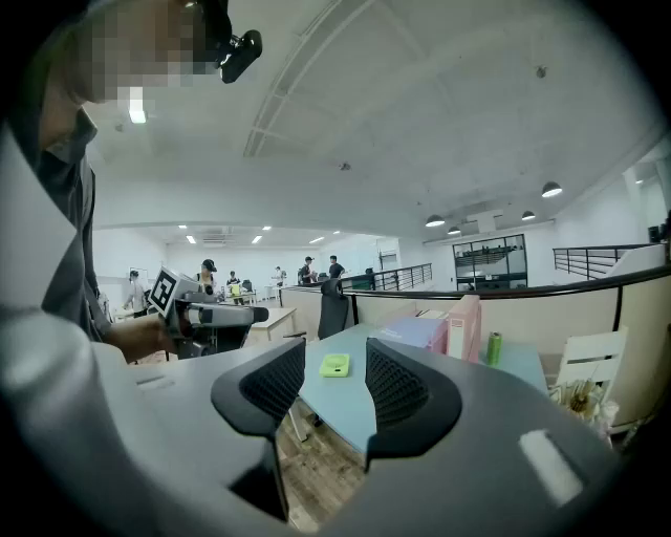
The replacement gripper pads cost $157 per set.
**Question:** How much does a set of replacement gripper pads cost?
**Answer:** A set of replacement gripper pads costs $157.

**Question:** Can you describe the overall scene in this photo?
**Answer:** A wide-angle view shows a large, bright indoor workspace with white walls, ceiling lights and several people in the background. In front, black gripper jaws point toward a light blue table holding a yellow-green item, pink and purple folders or files, and a green cylindrical object. A person on the left, whose face is blurred, holds a device with a black-and-white square marker.

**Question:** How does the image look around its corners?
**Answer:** Dark, with rounded black vignetting.

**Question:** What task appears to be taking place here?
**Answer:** Someone seems to be using hand-held grippers to handle items on a table, though the exact goal isn't clear.

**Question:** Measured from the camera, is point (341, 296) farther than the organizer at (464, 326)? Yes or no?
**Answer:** yes

